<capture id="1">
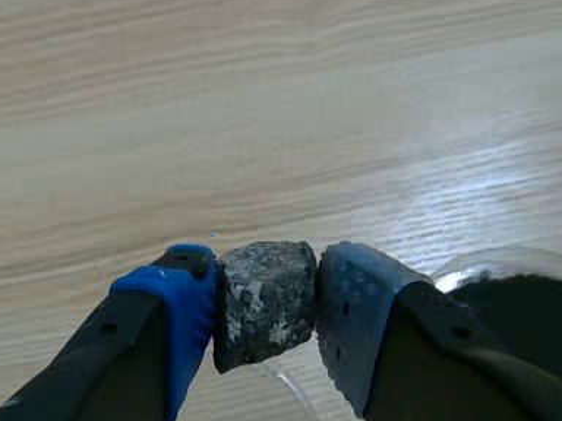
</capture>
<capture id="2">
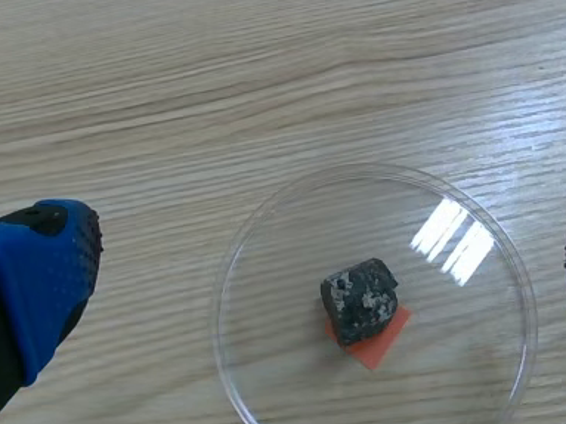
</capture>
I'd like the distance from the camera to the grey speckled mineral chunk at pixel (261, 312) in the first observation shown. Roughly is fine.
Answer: Approximately 14cm.
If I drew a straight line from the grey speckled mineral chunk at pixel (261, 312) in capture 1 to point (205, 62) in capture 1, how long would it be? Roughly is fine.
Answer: Approximately 16cm.
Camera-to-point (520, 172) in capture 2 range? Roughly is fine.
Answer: Approximately 18cm.
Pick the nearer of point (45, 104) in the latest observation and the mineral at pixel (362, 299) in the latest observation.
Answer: The mineral at pixel (362, 299) in the latest observation.
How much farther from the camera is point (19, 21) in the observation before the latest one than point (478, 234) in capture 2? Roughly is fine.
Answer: 10cm.
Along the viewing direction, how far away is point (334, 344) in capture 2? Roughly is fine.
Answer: Approximately 17cm.
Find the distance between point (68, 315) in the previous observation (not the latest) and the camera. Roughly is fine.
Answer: Approximately 21cm.
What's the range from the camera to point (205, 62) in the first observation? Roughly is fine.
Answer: Approximately 27cm.
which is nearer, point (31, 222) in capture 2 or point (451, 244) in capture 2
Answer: Point (31, 222) in capture 2.
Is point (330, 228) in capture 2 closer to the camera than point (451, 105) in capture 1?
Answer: Yes.
